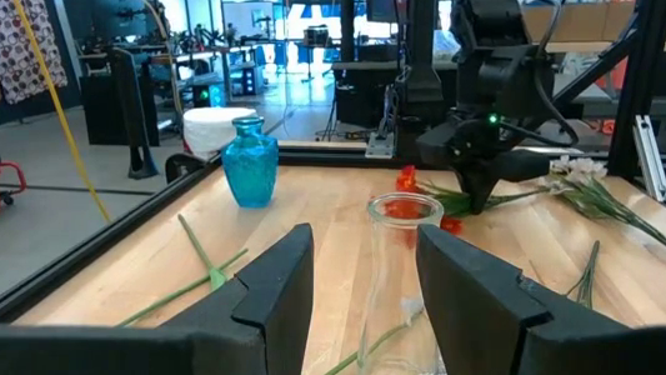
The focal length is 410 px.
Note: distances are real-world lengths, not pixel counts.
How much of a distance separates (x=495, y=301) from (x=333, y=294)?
34.4 cm

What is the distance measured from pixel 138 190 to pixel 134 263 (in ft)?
9.683

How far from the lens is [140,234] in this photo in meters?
0.529

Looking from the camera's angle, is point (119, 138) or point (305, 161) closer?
point (305, 161)

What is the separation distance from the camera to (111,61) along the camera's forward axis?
323.1 centimetres

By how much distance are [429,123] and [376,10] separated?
64.5cm

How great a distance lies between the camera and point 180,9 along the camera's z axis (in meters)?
5.152

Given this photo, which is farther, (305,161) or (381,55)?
(381,55)

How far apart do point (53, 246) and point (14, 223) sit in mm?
562

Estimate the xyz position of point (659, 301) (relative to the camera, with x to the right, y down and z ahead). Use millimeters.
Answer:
(305, 107, 377)

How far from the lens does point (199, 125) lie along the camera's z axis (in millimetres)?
2442

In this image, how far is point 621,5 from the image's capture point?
2026 millimetres

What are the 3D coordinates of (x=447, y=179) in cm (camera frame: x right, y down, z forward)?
(19.8, -1.4, 70.0)

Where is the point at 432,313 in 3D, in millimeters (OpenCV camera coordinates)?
(24, 30, 97)

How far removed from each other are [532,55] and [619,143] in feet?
1.299

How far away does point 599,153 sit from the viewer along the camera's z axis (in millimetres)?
734

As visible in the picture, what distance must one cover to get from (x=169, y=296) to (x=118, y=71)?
3.384m

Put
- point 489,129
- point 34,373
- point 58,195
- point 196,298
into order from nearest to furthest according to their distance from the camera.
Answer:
point 34,373
point 196,298
point 489,129
point 58,195

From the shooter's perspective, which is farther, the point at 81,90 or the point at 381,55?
the point at 81,90

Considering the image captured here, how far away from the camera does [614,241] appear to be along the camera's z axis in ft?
1.588

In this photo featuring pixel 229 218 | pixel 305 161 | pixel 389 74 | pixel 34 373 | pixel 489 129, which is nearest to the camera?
pixel 34 373

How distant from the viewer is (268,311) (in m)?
0.062

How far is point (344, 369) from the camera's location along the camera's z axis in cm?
31.1
